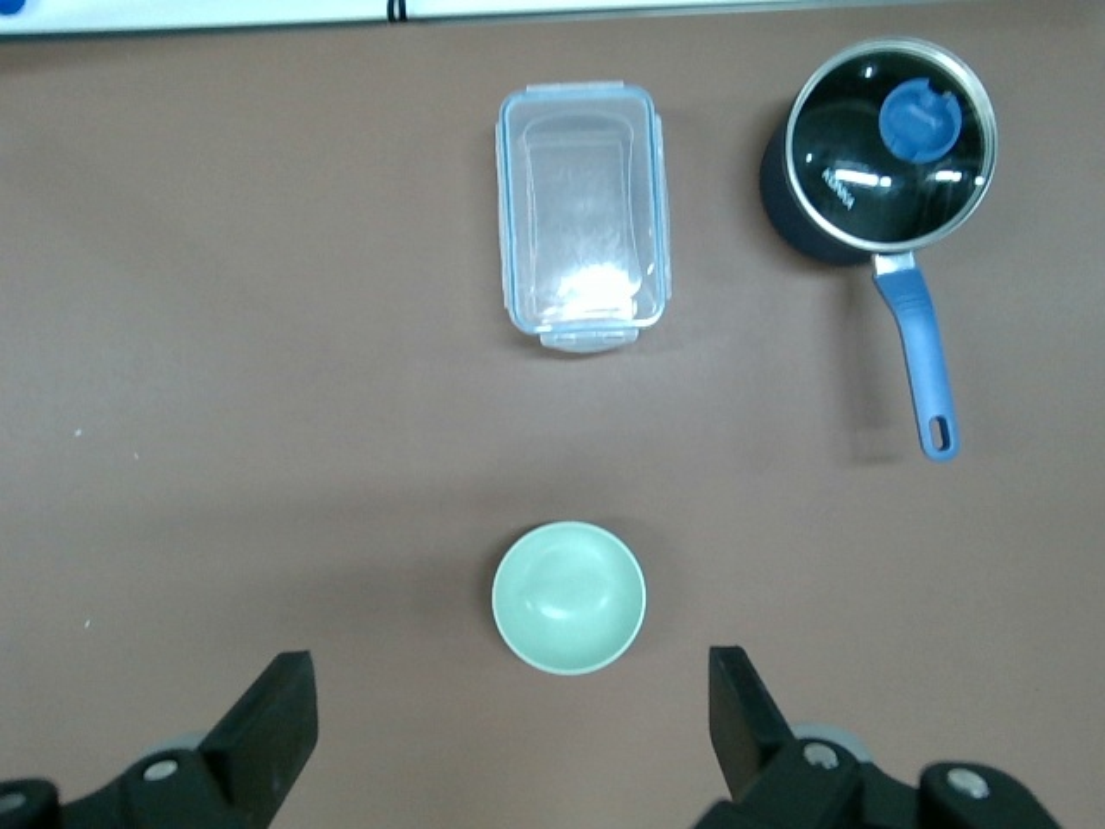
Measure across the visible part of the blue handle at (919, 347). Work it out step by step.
Physical size ≈ 16.4 cm
Edges: (898, 269), (950, 457)
Size in pixels = √((950 − 898)² + (457 − 269)²) = 195 px
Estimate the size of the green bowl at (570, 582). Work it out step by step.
Physical size ≈ 13.4 cm
Edges: (568, 522), (568, 674)
Size in pixels = 674 − 522 = 152 px
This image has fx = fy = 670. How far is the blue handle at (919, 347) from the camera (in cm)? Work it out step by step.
Distance = focal length × physical size ÷ size in pixels = 670 × 16.4 ÷ 195 = 56.3 cm
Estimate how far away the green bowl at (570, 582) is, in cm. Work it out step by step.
Distance = focal length × physical size ÷ size in pixels = 670 × 13.4 ÷ 152 = 59.1 cm
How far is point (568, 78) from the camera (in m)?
0.622
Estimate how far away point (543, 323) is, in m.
0.570
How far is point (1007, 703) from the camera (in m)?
0.641
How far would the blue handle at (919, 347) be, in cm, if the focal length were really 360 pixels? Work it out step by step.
Distance = focal length × physical size ÷ size in pixels = 360 × 16.4 ÷ 195 = 30.3 cm
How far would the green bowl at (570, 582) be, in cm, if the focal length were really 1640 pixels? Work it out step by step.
Distance = focal length × physical size ÷ size in pixels = 1640 × 13.4 ÷ 152 = 144.6 cm
